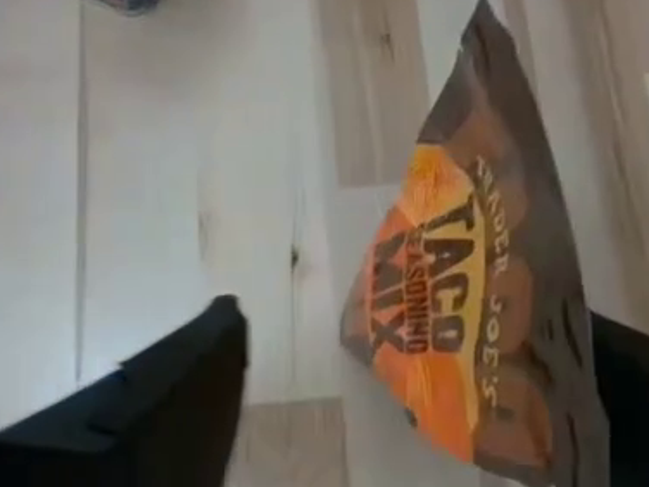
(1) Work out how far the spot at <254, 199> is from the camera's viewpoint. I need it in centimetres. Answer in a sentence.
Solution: It's about 20.6 cm away.
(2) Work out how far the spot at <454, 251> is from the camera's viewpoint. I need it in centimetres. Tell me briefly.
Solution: Maybe 12.5 cm.
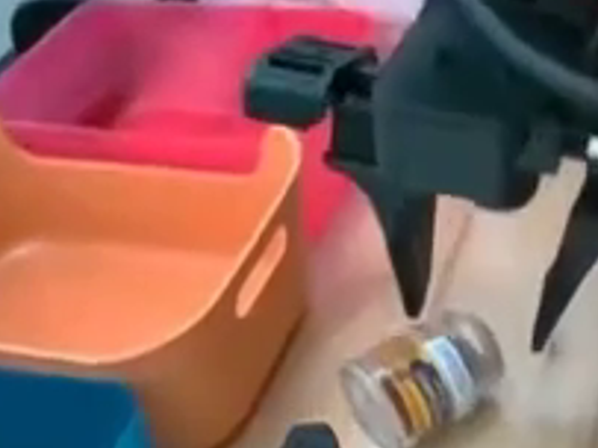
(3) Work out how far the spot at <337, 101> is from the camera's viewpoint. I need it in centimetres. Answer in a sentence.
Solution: It's about 33.4 cm away.
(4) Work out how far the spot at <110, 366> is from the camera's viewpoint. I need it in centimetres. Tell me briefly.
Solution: Maybe 33.0 cm.
